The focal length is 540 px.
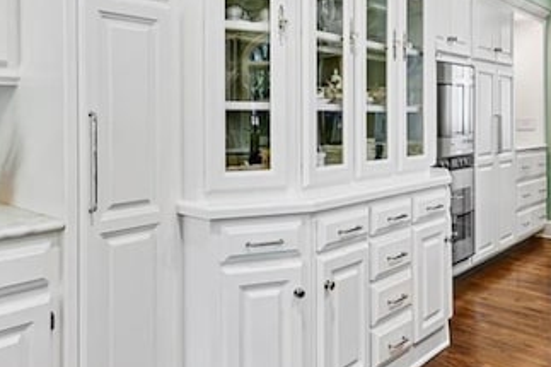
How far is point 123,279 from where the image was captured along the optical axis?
1888mm

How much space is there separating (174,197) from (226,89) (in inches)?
17.5

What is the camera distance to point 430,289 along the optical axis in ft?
9.72

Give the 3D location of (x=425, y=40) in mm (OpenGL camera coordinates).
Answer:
(808, 783, -2932)

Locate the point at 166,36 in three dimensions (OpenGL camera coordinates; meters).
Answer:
(-0.40, 0.54, -1.92)

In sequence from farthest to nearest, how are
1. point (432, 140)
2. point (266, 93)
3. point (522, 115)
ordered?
point (522, 115), point (432, 140), point (266, 93)

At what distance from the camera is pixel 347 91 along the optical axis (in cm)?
234

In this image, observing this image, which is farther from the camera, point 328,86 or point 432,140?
point 432,140

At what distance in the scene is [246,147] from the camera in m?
2.10

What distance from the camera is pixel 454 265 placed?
13.5 ft

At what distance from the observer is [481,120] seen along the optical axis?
4.45 m

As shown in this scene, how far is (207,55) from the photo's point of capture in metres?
1.94

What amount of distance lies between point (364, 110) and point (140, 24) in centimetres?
109

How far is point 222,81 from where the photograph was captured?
1.97 meters

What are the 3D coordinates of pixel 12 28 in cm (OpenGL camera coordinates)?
(-96, 57, -187)

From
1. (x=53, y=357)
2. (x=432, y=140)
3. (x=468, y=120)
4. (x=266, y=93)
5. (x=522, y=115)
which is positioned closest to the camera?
(x=53, y=357)

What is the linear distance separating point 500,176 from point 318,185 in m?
3.07

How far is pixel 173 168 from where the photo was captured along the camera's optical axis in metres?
2.00

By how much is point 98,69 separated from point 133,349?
0.98 metres

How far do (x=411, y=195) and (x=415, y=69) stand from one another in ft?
2.27

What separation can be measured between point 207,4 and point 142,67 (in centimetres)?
34

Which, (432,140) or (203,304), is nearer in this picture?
(203,304)

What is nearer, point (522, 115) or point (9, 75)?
point (9, 75)
